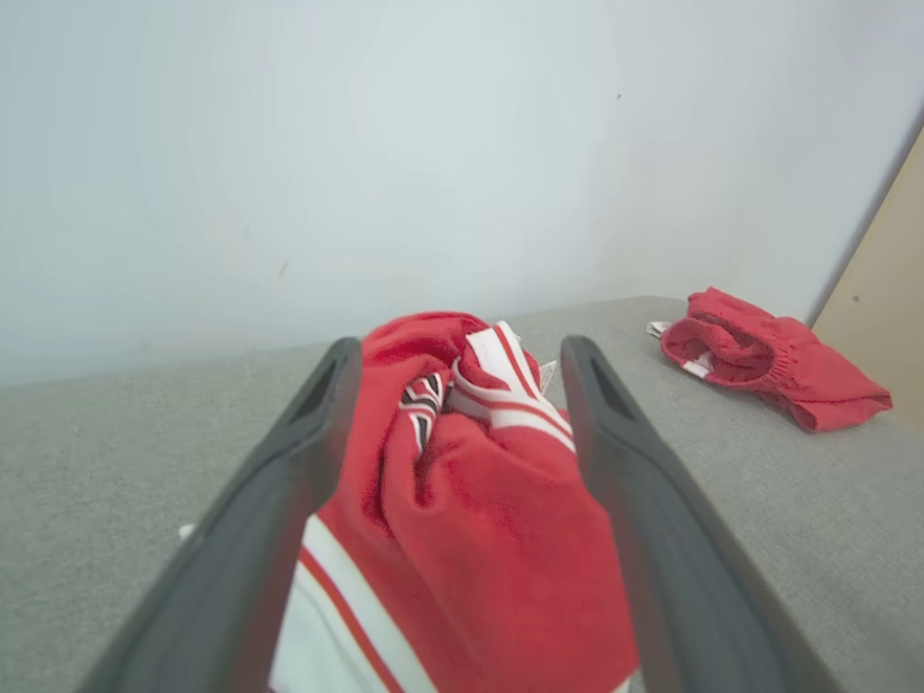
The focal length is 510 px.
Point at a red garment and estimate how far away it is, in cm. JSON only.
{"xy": [768, 369], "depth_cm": 39.8}
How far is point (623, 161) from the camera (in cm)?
66.6
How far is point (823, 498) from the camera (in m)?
0.343
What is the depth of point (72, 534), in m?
0.206
